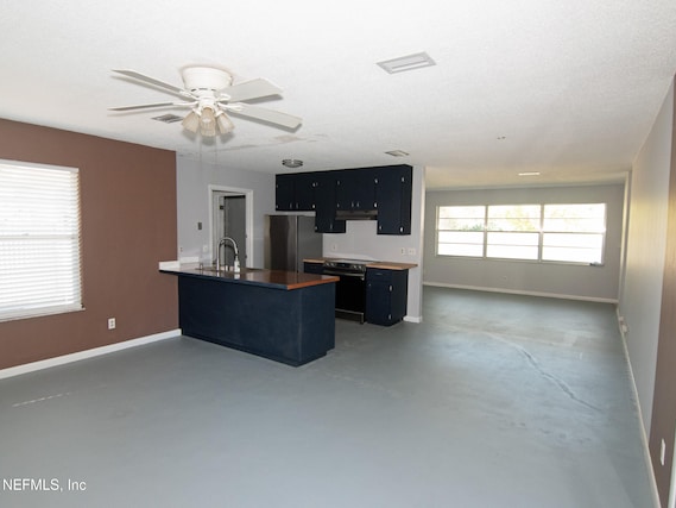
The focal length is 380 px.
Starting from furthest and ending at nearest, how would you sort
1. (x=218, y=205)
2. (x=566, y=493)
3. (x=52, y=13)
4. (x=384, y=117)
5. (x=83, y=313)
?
1. (x=218, y=205)
2. (x=83, y=313)
3. (x=384, y=117)
4. (x=566, y=493)
5. (x=52, y=13)

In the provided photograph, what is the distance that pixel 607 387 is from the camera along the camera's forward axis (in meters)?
3.76

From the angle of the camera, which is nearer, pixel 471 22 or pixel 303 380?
pixel 471 22

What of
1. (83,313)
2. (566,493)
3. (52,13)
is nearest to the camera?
(52,13)

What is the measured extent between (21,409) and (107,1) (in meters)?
3.14

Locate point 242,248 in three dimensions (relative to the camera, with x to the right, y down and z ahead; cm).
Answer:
(-166, -11, 669)

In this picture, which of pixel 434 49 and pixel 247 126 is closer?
pixel 434 49

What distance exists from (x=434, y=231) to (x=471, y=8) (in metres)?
8.63

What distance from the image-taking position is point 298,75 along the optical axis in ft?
8.19

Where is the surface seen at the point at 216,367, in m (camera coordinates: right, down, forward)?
(-1.30, 1.21, 4.10)

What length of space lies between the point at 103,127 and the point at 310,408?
3.44 meters

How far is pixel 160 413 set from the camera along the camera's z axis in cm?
305

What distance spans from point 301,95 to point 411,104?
2.87 feet

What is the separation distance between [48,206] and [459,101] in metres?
4.12

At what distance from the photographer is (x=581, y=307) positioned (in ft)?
24.8

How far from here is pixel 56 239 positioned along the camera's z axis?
4.03m

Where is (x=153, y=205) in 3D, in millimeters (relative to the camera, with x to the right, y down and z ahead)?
(-2364, -626, 4899)

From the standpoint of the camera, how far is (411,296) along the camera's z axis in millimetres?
6209

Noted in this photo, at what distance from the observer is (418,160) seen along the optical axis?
5517 millimetres

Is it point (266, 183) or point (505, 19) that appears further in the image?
point (266, 183)

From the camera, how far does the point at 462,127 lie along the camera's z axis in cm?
370

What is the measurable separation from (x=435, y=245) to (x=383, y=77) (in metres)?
7.98

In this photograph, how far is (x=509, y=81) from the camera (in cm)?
253
